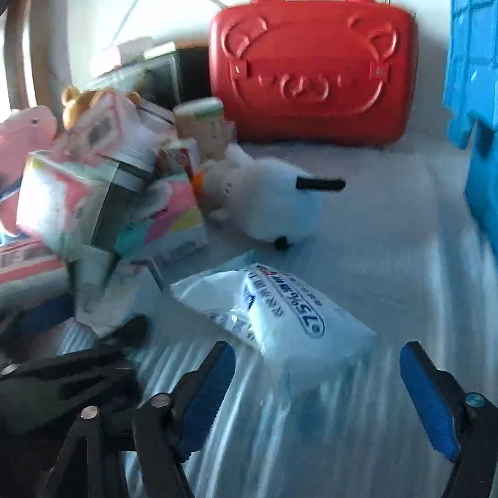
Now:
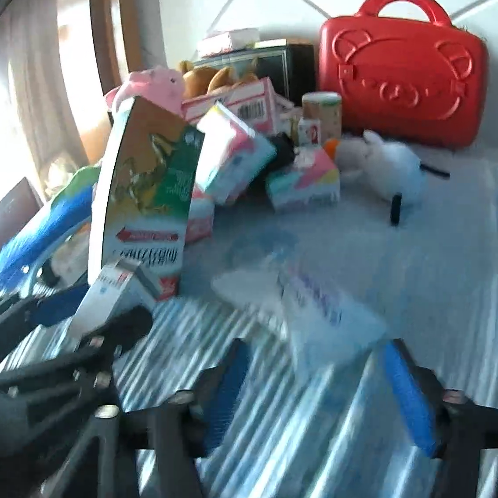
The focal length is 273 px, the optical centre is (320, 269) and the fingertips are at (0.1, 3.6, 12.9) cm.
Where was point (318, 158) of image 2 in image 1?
[174, 196]
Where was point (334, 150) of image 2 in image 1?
[202, 178]
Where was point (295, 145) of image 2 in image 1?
[160, 176]
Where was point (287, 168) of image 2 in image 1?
[138, 215]
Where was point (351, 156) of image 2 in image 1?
[216, 187]
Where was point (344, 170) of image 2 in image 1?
[211, 206]
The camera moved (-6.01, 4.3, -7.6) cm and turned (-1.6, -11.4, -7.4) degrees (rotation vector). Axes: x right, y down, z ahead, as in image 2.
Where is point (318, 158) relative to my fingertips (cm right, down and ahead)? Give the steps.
Same point in image 1: (174, 196)
Lens distortion: too large to triangulate
Depth by eye ≈ 27.3 cm
Right of the camera ≈ -0.2 cm
Down from the camera ≈ -11.7 cm
From the fingertips = (right, down, depth) - fingertips = (-0.2, -11.7, 27.3) - (0.1, 3.6, 12.9) = (-0.3, -15.3, 14.4) cm
Is that point where the fingertips would close? no
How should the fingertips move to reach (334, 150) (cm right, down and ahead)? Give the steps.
Same point in image 1: (202, 178)
Lens distortion: too large to triangulate
Depth by eye ≈ 30.8 cm
Right of the camera ≈ 1.8 cm
Down from the camera ≈ -14.5 cm
From the fingertips = (right, down, depth) - fingertips = (1.8, -14.5, 30.8) - (0.1, 3.6, 12.9) = (1.7, -18.1, 17.9) cm
Is that point where the fingertips would close? no
